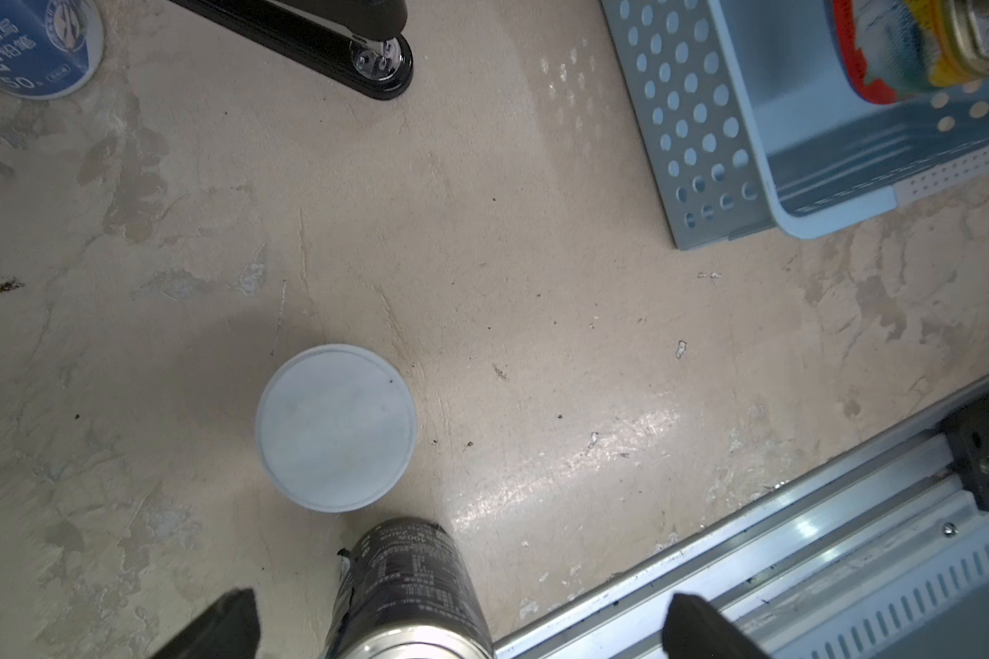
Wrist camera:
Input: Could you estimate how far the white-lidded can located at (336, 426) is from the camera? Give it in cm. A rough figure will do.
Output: 18 centimeters
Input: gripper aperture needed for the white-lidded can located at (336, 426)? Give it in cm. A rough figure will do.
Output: 6 centimeters
